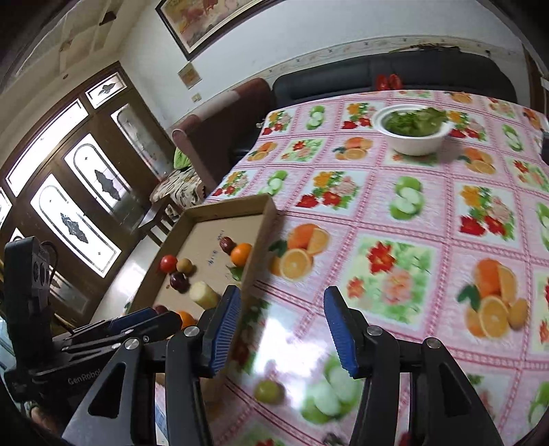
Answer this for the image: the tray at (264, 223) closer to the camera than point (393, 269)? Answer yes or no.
no

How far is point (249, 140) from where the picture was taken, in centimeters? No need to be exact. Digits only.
141

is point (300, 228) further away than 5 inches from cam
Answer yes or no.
yes

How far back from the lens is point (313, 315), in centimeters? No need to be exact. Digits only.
21

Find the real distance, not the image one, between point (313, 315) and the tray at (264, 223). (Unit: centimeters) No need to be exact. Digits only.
14

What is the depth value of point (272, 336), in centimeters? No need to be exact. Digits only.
21

